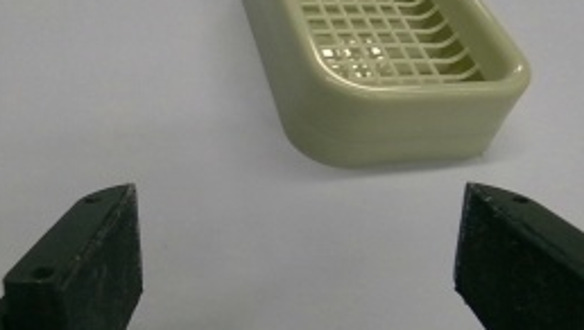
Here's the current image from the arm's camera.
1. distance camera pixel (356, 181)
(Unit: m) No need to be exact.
0.18
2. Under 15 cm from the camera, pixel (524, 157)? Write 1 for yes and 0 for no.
0
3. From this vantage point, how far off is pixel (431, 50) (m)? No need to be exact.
0.21
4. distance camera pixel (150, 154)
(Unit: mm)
168
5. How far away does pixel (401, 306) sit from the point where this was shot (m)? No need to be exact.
0.15
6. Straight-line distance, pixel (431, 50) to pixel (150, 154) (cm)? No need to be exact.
12
